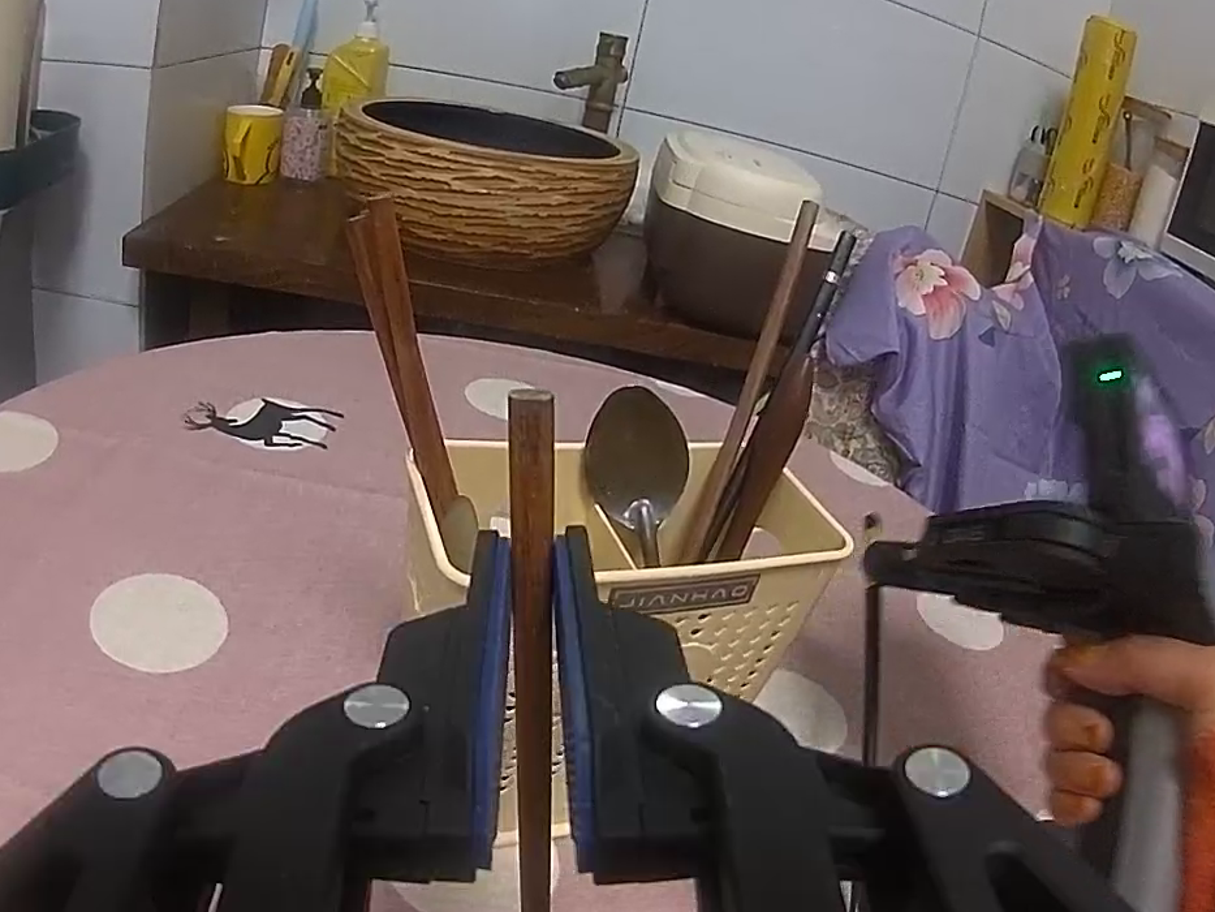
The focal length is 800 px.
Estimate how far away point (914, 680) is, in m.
0.41
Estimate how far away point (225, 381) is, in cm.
57.3
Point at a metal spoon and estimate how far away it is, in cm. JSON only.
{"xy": [636, 459], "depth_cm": 27.7}
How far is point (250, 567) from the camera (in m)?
0.40
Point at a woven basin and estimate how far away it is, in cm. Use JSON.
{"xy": [491, 188], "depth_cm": 84.3}
